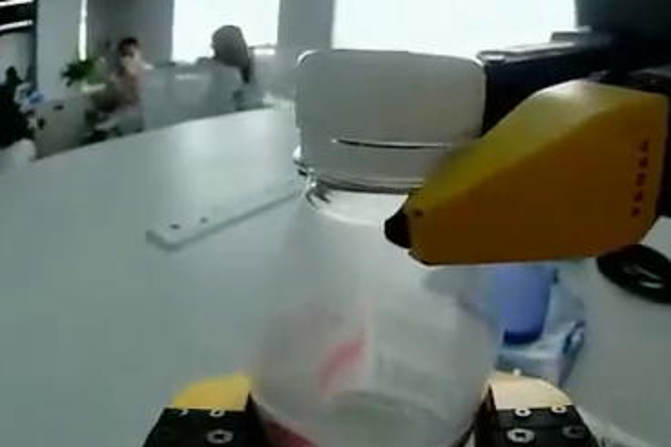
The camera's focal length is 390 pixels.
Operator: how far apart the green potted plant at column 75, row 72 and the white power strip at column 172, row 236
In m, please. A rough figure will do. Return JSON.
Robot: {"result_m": 3.30}
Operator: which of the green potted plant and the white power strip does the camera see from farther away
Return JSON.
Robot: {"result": "green potted plant"}
